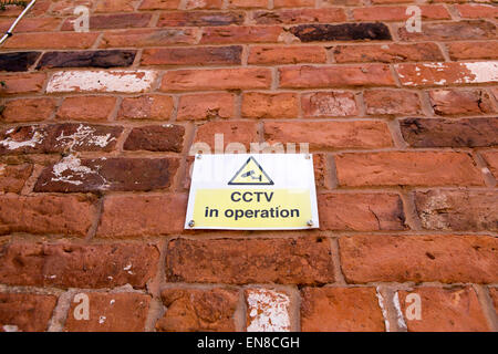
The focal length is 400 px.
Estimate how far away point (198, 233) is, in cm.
57.9
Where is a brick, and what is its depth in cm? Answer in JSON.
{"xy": [250, 260], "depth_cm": 55.5}
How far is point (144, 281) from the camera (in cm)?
54.6
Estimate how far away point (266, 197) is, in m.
0.596
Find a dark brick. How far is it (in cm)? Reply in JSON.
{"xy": [107, 174], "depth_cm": 63.5}
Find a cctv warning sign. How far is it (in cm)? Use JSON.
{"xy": [252, 193], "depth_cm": 60.0}
